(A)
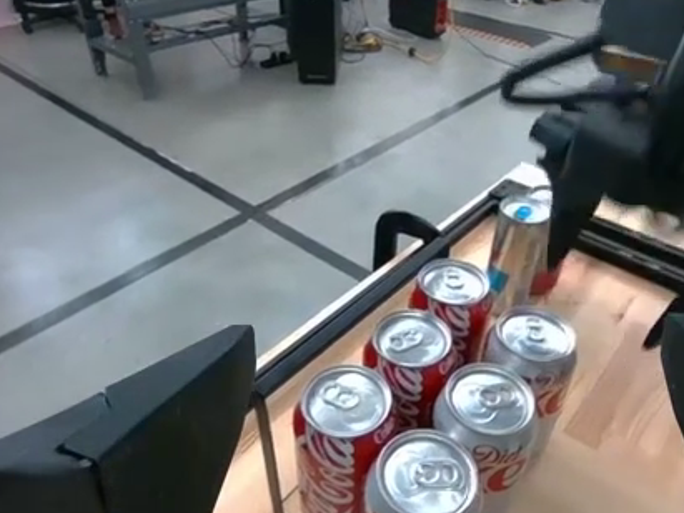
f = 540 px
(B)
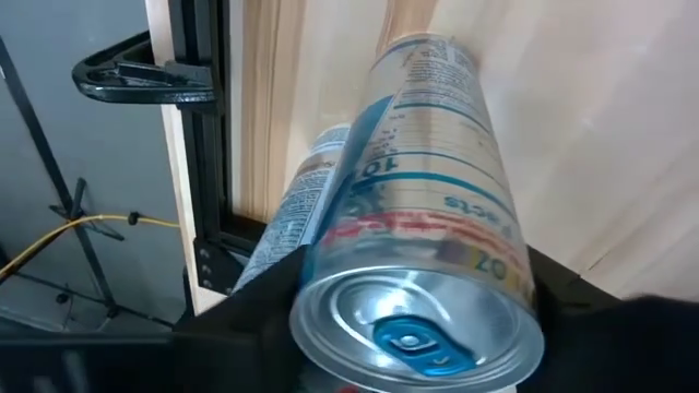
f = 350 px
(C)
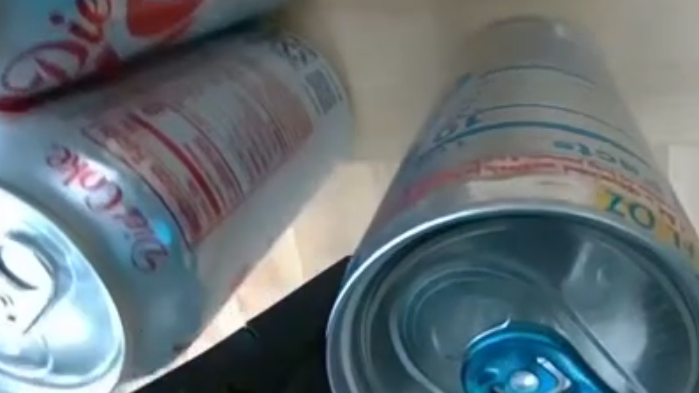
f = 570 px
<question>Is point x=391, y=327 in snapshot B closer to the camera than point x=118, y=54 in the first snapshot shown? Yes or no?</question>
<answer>yes</answer>
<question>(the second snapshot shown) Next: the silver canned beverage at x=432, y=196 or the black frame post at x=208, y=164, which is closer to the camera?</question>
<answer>the silver canned beverage</answer>
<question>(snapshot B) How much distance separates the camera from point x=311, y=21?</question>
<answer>0.5 ft</answer>
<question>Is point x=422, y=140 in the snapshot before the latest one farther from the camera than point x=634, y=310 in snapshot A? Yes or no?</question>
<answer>no</answer>
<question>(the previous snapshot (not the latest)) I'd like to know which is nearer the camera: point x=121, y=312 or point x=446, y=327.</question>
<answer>point x=446, y=327</answer>
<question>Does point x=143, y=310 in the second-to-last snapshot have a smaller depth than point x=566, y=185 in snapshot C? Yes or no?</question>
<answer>no</answer>
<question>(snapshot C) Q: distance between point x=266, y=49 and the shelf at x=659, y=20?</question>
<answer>0.4 ft</answer>
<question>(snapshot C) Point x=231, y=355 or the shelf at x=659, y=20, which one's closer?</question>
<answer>point x=231, y=355</answer>
